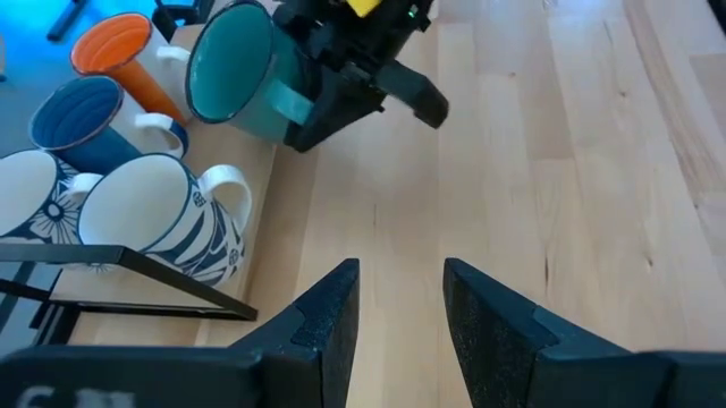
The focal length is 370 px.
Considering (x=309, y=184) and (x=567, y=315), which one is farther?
(x=309, y=184)

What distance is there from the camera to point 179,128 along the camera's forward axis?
0.35 m

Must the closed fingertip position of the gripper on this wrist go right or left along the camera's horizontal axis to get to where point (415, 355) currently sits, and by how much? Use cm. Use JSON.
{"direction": "right", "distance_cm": 3.3}

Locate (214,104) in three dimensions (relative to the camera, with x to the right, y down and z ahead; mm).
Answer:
(-127, -87, 308)

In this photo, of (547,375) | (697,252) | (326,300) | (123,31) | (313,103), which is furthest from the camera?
(123,31)

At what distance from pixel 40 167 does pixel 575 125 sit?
20.27 inches

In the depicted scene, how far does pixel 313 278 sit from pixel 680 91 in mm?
449

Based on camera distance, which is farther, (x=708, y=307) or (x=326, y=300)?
(x=708, y=307)

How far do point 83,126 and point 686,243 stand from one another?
1.900 feet

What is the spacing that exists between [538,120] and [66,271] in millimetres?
528

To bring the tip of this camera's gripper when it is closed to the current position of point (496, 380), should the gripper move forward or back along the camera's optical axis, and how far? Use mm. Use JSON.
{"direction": "back", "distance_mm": 38}

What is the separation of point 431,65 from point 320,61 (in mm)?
239

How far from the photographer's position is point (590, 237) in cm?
34.3

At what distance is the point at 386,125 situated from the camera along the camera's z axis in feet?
1.46

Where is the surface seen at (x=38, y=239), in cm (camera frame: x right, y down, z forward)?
(-25.1, 2.4, 27.7)

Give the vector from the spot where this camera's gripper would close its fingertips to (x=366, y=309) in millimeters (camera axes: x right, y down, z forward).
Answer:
(-9, 77, 236)

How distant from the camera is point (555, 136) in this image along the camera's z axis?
0.40 m

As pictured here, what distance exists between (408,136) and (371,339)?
0.23 metres

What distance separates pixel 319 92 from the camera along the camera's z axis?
29.7 centimetres

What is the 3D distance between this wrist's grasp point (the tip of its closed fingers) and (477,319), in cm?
3.3

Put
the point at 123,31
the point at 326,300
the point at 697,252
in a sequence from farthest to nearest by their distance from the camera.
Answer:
the point at 123,31
the point at 697,252
the point at 326,300

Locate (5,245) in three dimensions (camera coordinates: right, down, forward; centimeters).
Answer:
(-21.4, 2.2, 21.6)

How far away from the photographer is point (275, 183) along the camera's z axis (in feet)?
1.42

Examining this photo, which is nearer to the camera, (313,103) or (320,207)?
(313,103)

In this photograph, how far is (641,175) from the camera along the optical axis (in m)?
0.36

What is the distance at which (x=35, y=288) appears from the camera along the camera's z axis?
34.6 centimetres

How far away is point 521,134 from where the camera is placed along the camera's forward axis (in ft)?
1.34
